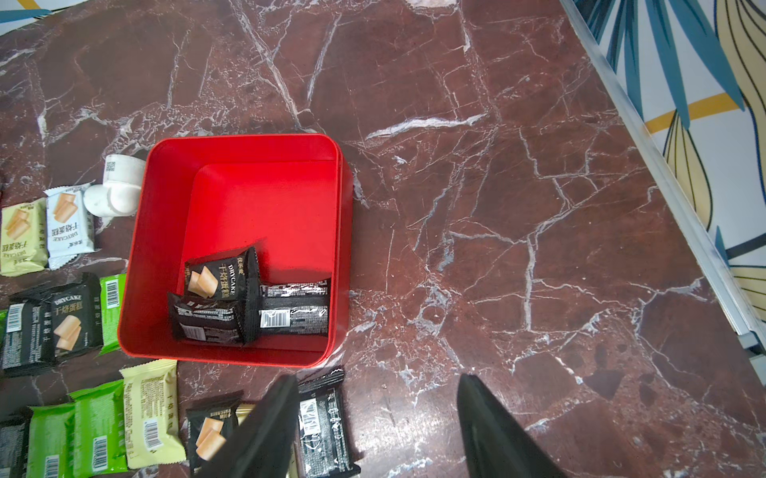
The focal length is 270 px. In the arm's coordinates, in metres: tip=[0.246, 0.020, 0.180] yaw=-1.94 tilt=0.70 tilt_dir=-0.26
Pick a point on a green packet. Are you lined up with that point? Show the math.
Green packet: pixel (99, 415)
Spot straight below the gripper: (394, 335)
Error right in the picture ≈ -0.287 m
Error up in the picture ≈ -0.073 m
Picture right, in the arm's axes = (cos(yaw), sin(yaw)) = (cos(-1.94), sin(-1.94)) = (-0.361, -0.933)
Picture up, in the arm's axes = (-sin(yaw), cos(yaw)) = (0.933, -0.361)
Move = error right · picture right + error up · picture up = -0.287 · (-0.361, -0.933) + (-0.073) · (0.933, -0.361) = (0.035, 0.294) m
New position = tip + move = (0.246, 0.020) + (0.035, 0.294) = (0.281, 0.314) m
Distance to move = √(0.035² + 0.294²) = 0.296 m
Lined up (within 0.02 m)? 0.296 ≥ 0.02, so no
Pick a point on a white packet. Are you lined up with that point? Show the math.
White packet: pixel (70, 220)
Spot straight below the gripper: (394, 335)
Error right in the picture ≈ -0.362 m
Error up in the picture ≈ 0.110 m
Picture right, in the arm's axes = (cos(yaw), sin(yaw)) = (cos(-1.94), sin(-1.94)) = (-0.361, -0.933)
Picture up, in the arm's axes = (-sin(yaw), cos(yaw)) = (0.933, -0.361)
Move = error right · picture right + error up · picture up = -0.362 · (-0.361, -0.933) + 0.110 · (0.933, -0.361) = (0.233, 0.298) m
New position = tip + move = (0.246, 0.020) + (0.233, 0.298) = (0.479, 0.318) m
Distance to move = √(0.233² + 0.298²) = 0.378 m
Lined up (within 0.02 m)? 0.378 ≥ 0.02, so no
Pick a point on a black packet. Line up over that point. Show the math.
Black packet: pixel (323, 430)
Spot straight below the gripper: (394, 335)
Error right in the picture ≈ -0.064 m
Error up in the picture ≈ -0.075 m
Picture right, in the arm's axes = (cos(yaw), sin(yaw)) = (cos(-1.94), sin(-1.94)) = (-0.361, -0.933)
Picture up, in the arm's axes = (-sin(yaw), cos(yaw)) = (0.933, -0.361)
Move = error right · picture right + error up · picture up = -0.064 · (-0.361, -0.933) + (-0.075) · (0.933, -0.361) = (-0.047, 0.087) m
New position = tip + move = (0.246, 0.020) + (-0.047, 0.087) = (0.199, 0.107) m
Distance to move = √((-0.047)² + 0.087²) = 0.099 m
Lined up before the move (within 0.02 m)? 0.099 ≥ 0.02, so no
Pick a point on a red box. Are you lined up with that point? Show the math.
Red box: pixel (261, 190)
Spot straight below the gripper: (394, 335)
Error right in the picture ≈ -0.145 m
Error up in the picture ≈ 0.140 m
Picture right, in the arm's axes = (cos(yaw), sin(yaw)) = (cos(-1.94), sin(-1.94)) = (-0.361, -0.933)
Picture up, in the arm's axes = (-sin(yaw), cos(yaw)) = (0.933, -0.361)
Move = error right · picture right + error up · picture up = -0.145 · (-0.361, -0.933) + 0.140 · (0.933, -0.361) = (0.183, 0.085) m
New position = tip + move = (0.246, 0.020) + (0.183, 0.085) = (0.429, 0.105) m
Distance to move = √(0.183² + 0.085²) = 0.202 m
Lined up (within 0.02 m)? 0.202 ≥ 0.02, so no
